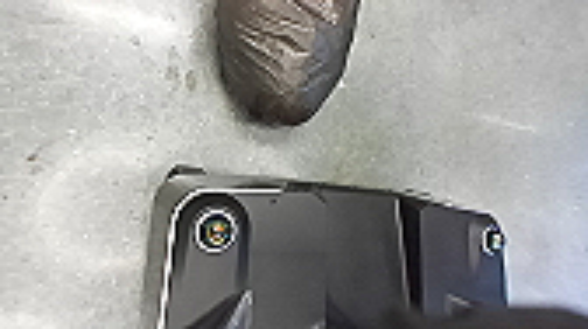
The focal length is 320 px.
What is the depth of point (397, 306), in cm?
56.6
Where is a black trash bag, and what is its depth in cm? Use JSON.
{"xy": [285, 36], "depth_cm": 54.1}
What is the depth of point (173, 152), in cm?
66.2
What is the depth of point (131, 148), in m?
0.641
